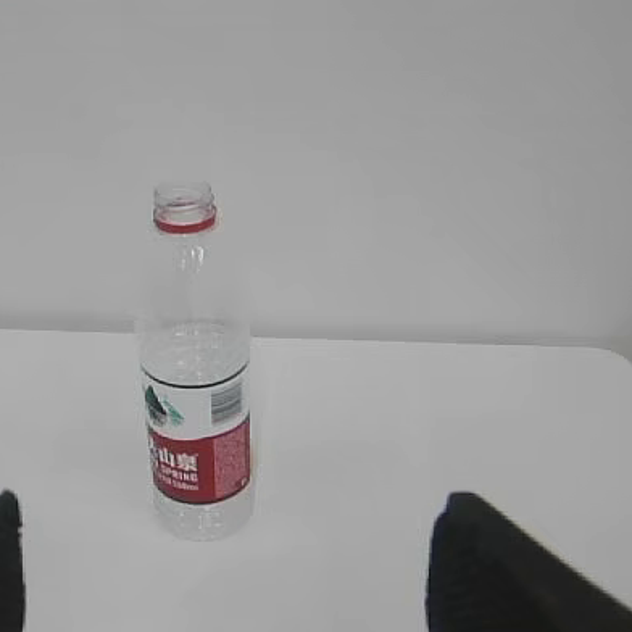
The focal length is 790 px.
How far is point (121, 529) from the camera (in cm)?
50.0
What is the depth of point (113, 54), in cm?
57.1
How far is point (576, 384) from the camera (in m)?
0.609
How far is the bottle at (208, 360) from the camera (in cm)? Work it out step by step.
True size ~ 5.8 cm
Edges: (140, 364), (248, 359)
Size in pixels = sqrt((248 - 140)**2 + (364 - 359)**2) = 108 px
Depth = focal length * true size / size in pixels = 790 * 5.8 / 108 = 42.4 cm
